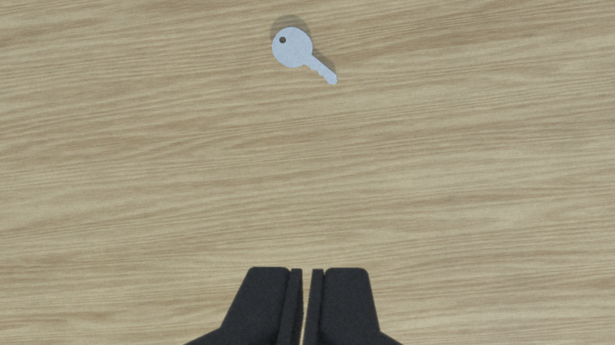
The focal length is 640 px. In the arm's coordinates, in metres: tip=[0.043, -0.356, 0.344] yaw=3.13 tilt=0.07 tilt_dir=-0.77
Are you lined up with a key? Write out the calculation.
Key: pixel (299, 52)
Where the gripper would land: (372, 26)
Error right in the image ≈ -0.043 m
Error up in the image ≈ -0.014 m
Image right, in the arm's axes = (cos(yaw), sin(yaw)) = (cos(3.13), sin(3.13)) = (-1.000, 0.012)
Image up, in the arm's axes = (-sin(yaw), cos(yaw)) = (-0.012, -1.000)
Move = error right × image right + error up × image up = -0.043 × (-1.000, 0.012) + (-0.014) × (-0.012, -1.000) = (0.043, 0.013) m
Target = tip + move = (0.043, -0.356) + (0.043, 0.013) = (0.086, -0.343) m
Distance to move = √(0.043² + 0.013²) = 0.045 m
Lined up (within 0.02 m)? 0.045 ≥ 0.02, so no
